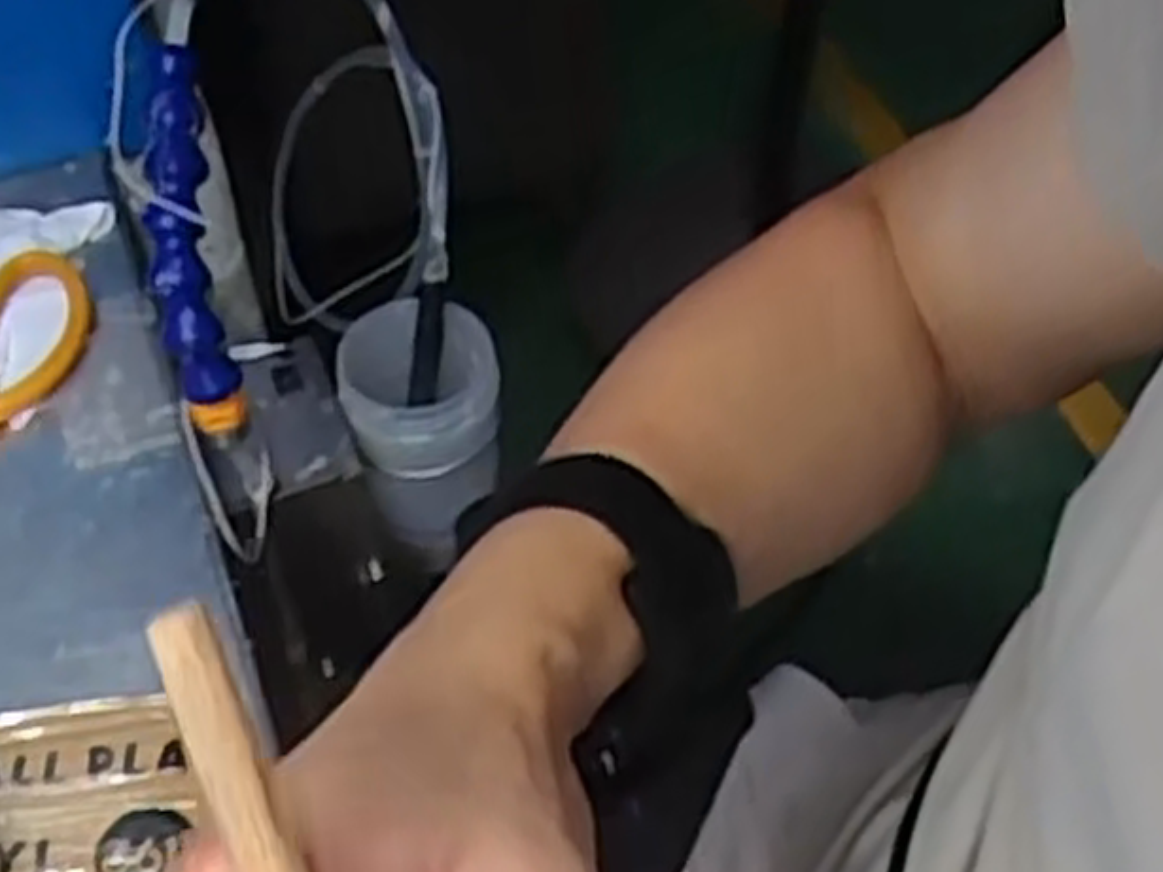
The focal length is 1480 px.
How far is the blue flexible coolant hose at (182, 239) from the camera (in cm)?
56.5
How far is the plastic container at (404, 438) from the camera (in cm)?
70.4
